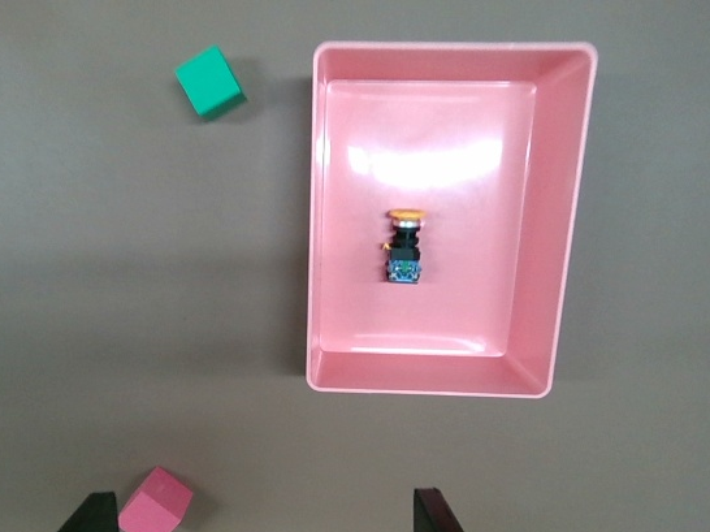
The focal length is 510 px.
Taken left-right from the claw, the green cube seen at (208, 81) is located 3 inches to the left.
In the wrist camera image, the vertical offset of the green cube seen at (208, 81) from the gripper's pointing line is 10 inches up.
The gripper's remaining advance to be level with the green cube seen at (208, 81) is 14 inches.
